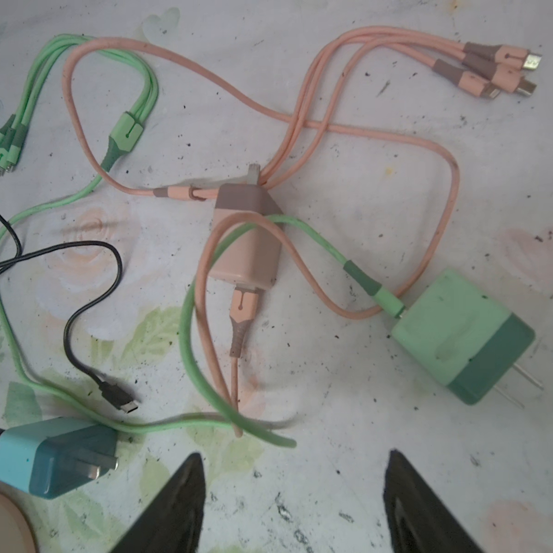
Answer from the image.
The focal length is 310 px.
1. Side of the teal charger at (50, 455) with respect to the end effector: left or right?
Left
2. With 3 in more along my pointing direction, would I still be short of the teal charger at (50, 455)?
No
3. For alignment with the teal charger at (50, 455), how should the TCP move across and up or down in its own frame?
5.0 in left, 2.2 in down
